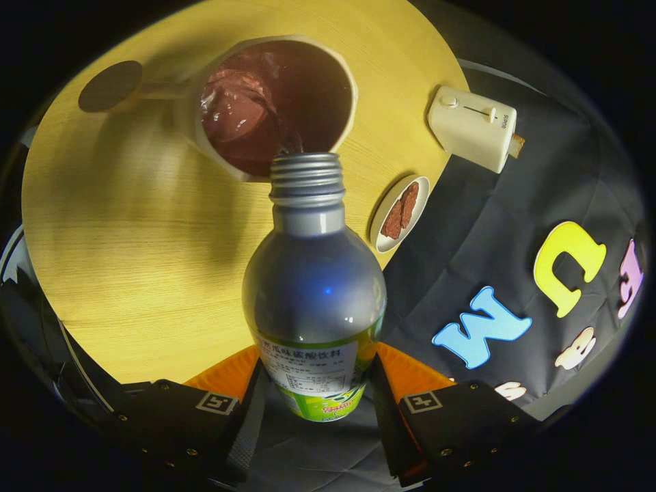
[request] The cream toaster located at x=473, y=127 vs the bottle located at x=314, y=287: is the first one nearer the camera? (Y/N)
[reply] N
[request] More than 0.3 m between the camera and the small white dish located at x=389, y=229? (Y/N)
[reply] Y
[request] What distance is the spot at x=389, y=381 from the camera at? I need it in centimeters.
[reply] About 8.6 cm.
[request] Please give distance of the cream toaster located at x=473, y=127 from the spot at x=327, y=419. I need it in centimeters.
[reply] My estimate is 47.9 cm.
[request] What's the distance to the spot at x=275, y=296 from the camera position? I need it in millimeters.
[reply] It's 74 mm away.
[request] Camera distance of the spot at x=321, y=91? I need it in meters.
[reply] Estimated at 0.103 m.
